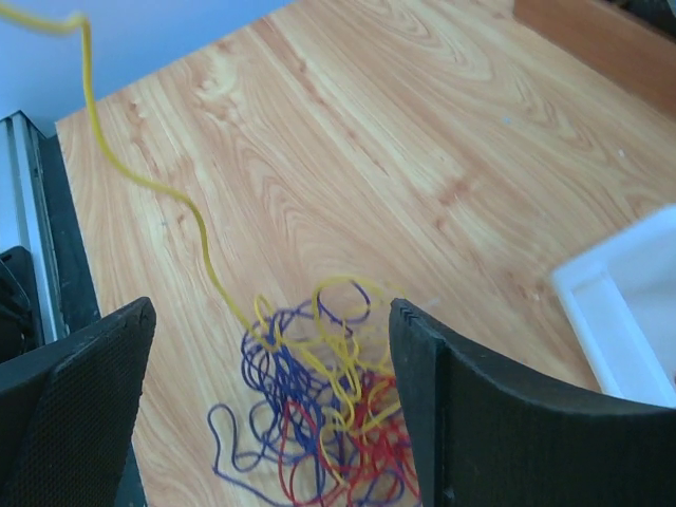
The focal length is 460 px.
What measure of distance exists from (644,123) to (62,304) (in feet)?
1.586

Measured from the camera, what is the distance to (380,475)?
0.258 metres

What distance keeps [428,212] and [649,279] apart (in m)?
0.137

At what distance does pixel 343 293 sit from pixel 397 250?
0.050 metres

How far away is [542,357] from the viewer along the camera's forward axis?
11.09 inches

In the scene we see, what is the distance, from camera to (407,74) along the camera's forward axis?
42.2 cm

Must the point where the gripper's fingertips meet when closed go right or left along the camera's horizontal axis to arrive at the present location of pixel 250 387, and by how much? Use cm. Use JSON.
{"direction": "left", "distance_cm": 3.6}

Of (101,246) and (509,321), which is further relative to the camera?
(101,246)

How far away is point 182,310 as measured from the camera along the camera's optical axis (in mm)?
330

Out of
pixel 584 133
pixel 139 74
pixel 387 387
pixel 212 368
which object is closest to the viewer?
pixel 387 387

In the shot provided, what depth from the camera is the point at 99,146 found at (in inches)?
16.87

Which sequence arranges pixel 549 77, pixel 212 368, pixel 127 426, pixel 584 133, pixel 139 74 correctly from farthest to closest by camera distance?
pixel 139 74
pixel 549 77
pixel 584 133
pixel 212 368
pixel 127 426

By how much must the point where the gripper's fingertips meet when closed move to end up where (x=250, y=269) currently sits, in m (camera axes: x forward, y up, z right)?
(0.192, 0.006, -0.045)

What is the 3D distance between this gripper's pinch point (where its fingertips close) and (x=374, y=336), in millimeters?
164

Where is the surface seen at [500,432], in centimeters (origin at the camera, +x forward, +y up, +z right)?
(7.5, -2.8, 2.6)

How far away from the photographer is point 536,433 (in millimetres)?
64

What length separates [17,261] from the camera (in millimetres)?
363

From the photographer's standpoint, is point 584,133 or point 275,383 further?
point 584,133

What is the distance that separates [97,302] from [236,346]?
12.8 cm

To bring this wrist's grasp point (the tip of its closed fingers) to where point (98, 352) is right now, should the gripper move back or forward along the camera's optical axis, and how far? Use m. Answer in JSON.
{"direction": "back", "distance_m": 0.048}

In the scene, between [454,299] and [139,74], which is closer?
[454,299]

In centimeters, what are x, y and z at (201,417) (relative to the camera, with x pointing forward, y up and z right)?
(28.8, -10.7, -8.9)

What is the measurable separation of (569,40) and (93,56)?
475 mm

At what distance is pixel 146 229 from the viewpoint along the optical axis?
37.3 centimetres

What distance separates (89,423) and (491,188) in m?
0.314

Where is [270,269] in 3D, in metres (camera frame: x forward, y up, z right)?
(0.337, -0.012, -0.051)

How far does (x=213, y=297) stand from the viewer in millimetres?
332
